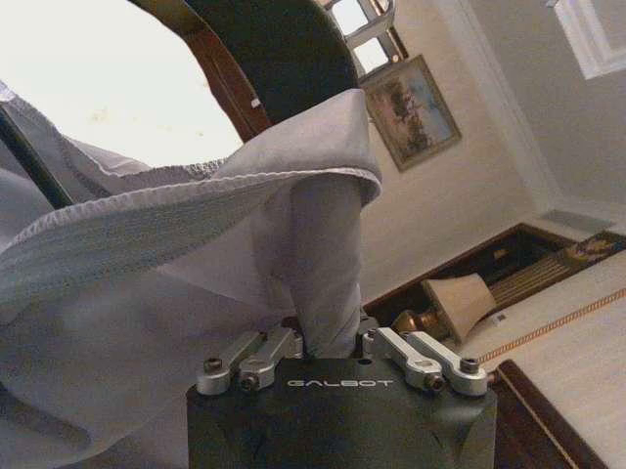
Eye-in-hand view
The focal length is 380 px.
Question: Tell me the distance from the viewpoint to pixel (x=386, y=230). (in meters) No need to be exact. Reply in plain English.
Answer: Around 3.7 m.

Question: how far away is pixel (x=414, y=144) from the camera in this shot
(in meters) No need to be exact. Reply in plain English.
Answer: 3.5 m from the camera.

Question: What's the camera depth reading for pixel (x=373, y=240), in meters? No need to be exact. Reply in plain English.
Answer: I'd estimate 3.7 m.

